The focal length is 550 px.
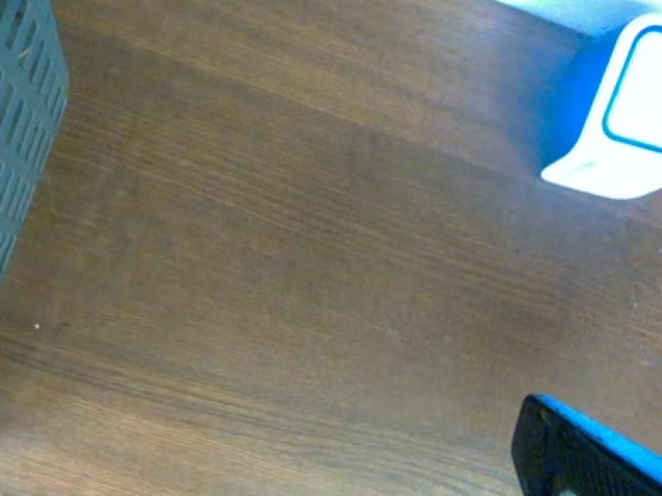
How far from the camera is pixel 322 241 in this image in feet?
1.50

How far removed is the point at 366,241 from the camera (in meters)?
0.47

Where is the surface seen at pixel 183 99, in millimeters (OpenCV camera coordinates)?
(-122, -123, 439)

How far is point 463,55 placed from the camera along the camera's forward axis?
0.50 m

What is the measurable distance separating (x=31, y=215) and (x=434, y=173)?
33.3 cm

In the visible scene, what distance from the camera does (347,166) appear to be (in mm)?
468

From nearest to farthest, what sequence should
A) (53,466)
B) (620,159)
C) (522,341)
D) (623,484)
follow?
(623,484)
(53,466)
(620,159)
(522,341)

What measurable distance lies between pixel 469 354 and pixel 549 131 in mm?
209

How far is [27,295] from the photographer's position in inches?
15.67

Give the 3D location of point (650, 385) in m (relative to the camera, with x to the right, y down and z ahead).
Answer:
(0.270, 0.117, 0.514)

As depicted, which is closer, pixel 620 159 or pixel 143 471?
pixel 143 471

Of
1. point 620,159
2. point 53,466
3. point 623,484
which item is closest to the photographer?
point 623,484

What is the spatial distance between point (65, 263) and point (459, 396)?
13.27 inches

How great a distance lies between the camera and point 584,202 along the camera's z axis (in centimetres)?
51.5

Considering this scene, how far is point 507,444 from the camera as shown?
47.9 cm

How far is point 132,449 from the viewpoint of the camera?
0.41 metres

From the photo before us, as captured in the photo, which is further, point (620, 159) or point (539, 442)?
point (620, 159)

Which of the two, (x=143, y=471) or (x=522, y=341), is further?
(x=522, y=341)

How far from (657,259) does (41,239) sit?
0.53 m

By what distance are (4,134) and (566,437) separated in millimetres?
281

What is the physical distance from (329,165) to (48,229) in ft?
0.77

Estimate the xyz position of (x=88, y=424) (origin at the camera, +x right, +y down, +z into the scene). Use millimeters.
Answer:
(-186, 136, 402)

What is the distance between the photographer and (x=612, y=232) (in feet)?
1.70
